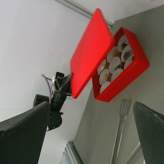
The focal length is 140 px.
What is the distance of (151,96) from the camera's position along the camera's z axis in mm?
406

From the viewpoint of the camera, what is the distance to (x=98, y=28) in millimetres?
418

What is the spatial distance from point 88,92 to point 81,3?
0.47 metres

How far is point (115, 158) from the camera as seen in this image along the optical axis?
47.1 cm

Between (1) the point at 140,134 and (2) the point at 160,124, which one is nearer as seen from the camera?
(2) the point at 160,124

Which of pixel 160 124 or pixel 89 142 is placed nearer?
pixel 160 124

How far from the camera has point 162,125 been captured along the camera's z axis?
3.21 inches

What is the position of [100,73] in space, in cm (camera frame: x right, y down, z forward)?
(9.0, -4.2, 67.6)

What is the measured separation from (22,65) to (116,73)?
1.474 ft

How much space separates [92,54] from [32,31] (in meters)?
0.41

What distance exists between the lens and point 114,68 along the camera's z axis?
579mm

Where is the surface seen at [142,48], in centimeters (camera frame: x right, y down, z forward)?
(21.8, -11.9, 49.9)

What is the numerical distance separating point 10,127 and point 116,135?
46.5 centimetres

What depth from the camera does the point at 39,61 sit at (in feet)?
2.40

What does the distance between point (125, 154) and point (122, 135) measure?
0.06m

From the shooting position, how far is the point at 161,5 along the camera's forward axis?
471 millimetres

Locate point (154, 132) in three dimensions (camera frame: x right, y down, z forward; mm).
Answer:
(50, 35, 93)

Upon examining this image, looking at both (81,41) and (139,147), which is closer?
(139,147)

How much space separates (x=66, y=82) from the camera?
55.6cm

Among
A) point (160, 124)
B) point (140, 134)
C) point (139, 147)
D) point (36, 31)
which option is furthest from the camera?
point (36, 31)

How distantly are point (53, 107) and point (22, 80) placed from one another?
9.08 inches

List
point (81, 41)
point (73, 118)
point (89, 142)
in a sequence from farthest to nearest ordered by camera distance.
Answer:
point (73, 118) > point (89, 142) > point (81, 41)

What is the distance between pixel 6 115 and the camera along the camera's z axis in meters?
0.73
